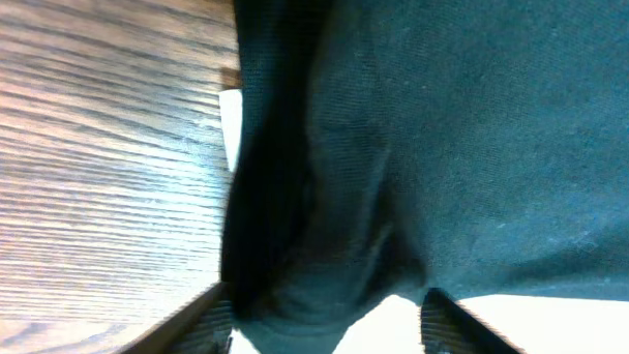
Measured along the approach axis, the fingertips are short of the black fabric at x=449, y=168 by 24 mm.
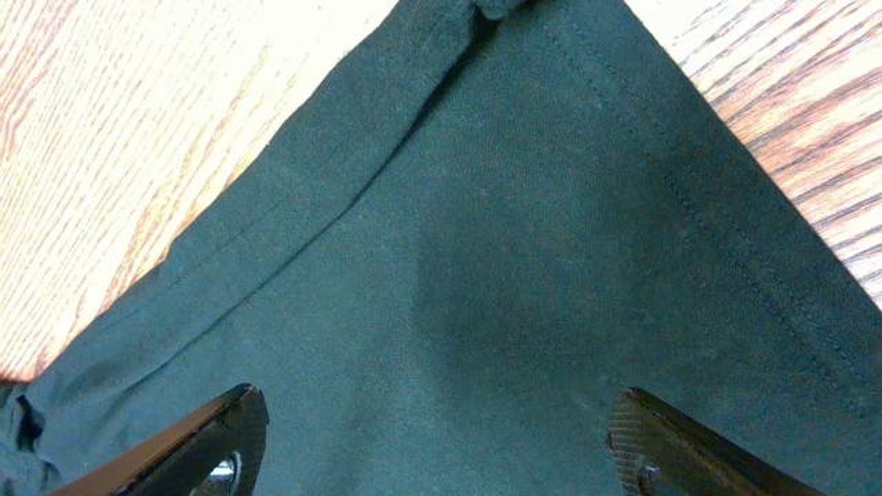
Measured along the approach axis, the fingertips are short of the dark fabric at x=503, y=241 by 66 mm.
